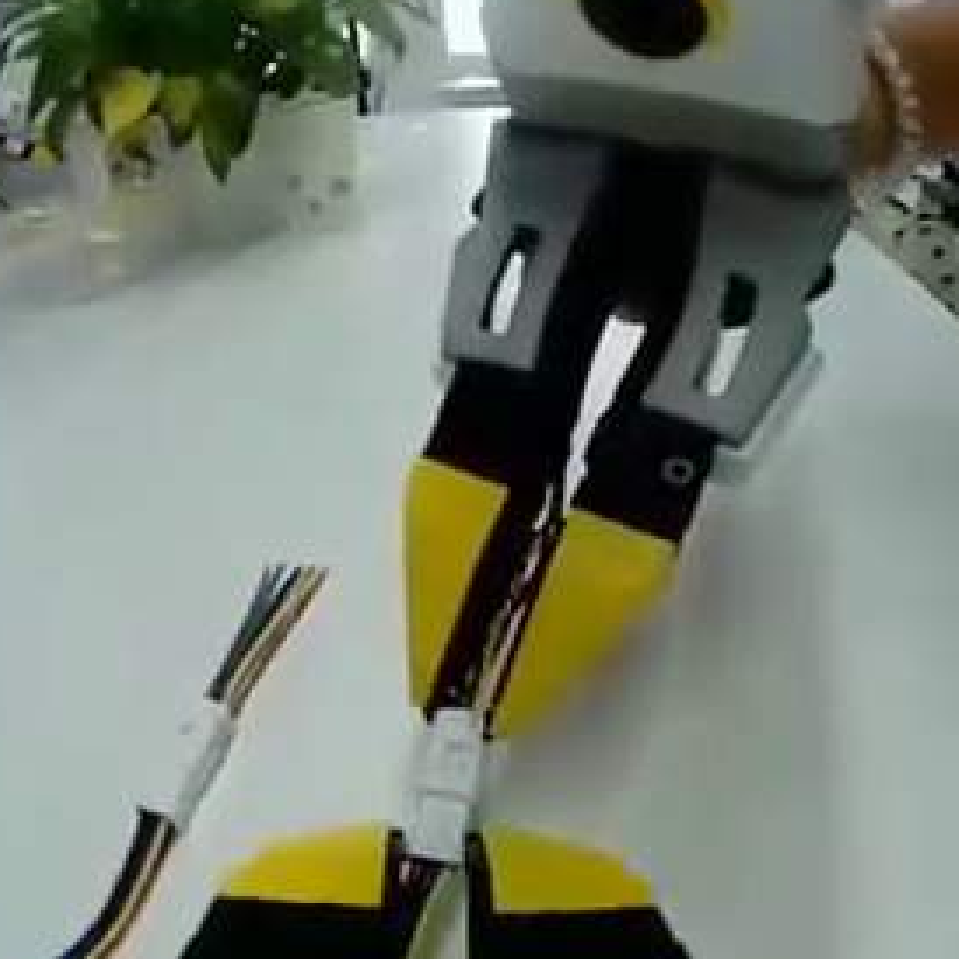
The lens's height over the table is 14.3 cm.
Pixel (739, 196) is 11.1 cm above the table.
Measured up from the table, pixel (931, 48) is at 15.3 cm.
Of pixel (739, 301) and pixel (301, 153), pixel (739, 301) is higher.
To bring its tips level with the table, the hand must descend 3.2 cm.
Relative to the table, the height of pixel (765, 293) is 9.5 cm.
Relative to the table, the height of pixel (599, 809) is 0.0 cm.
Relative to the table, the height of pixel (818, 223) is 10.7 cm.
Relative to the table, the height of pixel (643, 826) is 0.0 cm.
